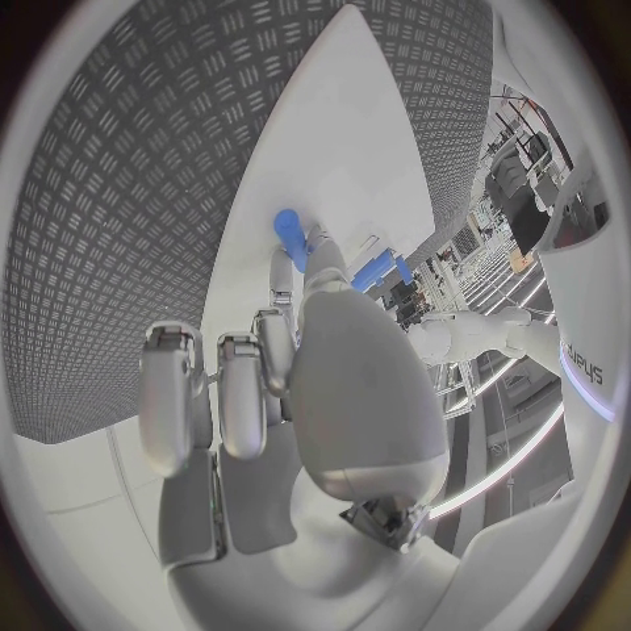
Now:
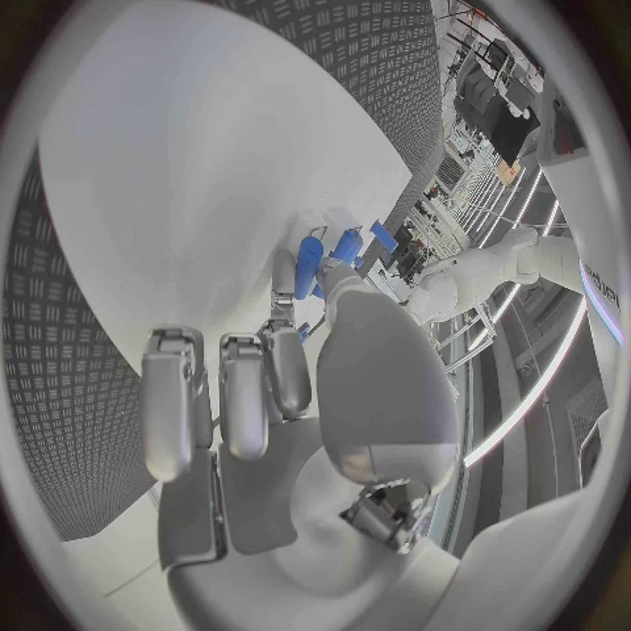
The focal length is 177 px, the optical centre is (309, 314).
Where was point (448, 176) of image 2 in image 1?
[463, 246]
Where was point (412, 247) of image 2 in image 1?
[414, 298]
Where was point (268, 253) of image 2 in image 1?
[340, 235]
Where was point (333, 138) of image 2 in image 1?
[404, 181]
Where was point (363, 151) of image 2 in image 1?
[414, 197]
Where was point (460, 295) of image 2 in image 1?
[452, 346]
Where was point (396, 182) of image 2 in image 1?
[423, 230]
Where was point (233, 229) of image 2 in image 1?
[338, 204]
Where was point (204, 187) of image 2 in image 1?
[344, 168]
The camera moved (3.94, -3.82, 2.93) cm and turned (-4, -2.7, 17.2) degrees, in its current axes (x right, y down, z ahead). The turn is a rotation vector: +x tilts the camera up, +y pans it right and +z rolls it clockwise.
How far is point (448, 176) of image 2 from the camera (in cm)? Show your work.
Match in image 1: (463, 246)
Lens distortion: too large to triangulate
Depth by eye ~ 161.7 cm
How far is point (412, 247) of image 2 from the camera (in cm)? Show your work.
Match in image 1: (414, 298)
Lens distortion: too large to triangulate
Depth by eye ~ 160.3 cm
